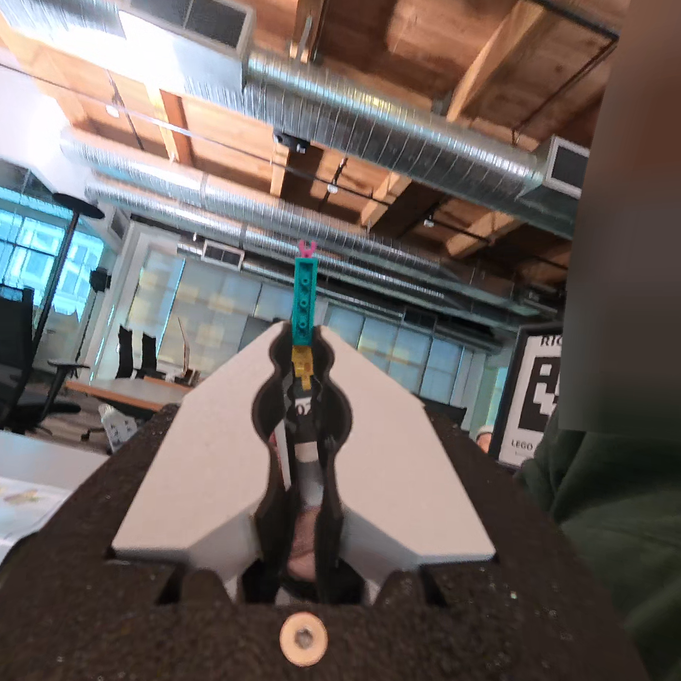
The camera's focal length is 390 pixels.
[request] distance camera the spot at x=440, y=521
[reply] 6.8 cm.
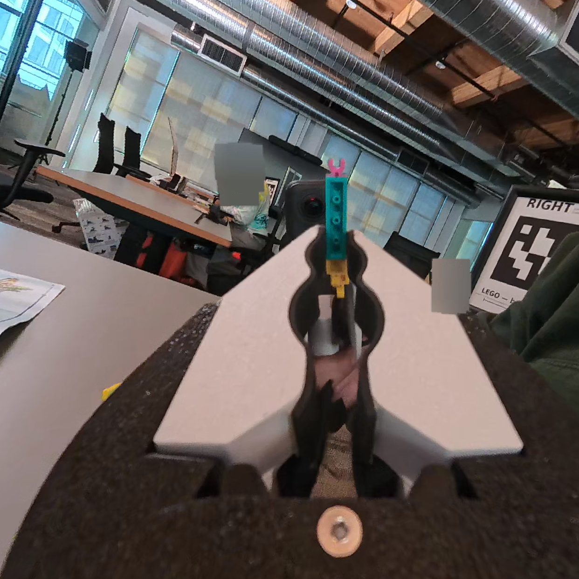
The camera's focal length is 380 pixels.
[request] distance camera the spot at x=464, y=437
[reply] 6.3 cm.
